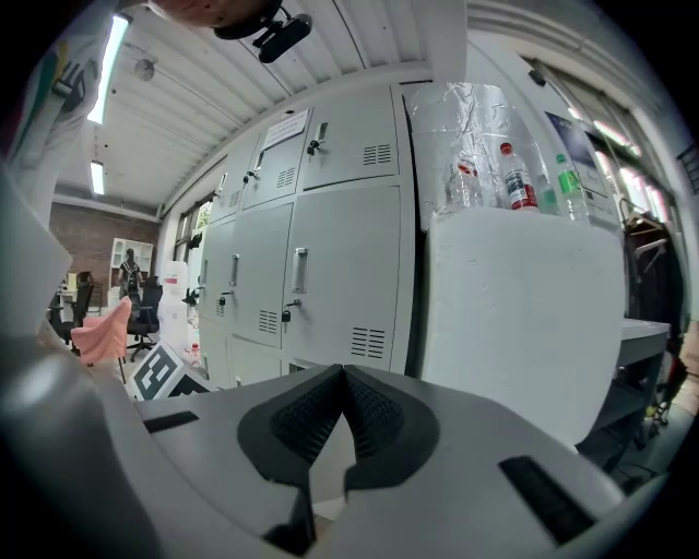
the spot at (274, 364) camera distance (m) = 0.427
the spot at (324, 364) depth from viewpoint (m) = 0.359
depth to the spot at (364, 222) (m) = 0.351
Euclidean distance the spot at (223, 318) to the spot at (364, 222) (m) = 0.591
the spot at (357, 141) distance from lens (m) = 0.370
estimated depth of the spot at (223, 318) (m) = 0.528
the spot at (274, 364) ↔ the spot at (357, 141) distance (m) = 0.668
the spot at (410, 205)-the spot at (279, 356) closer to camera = spot at (410, 205)
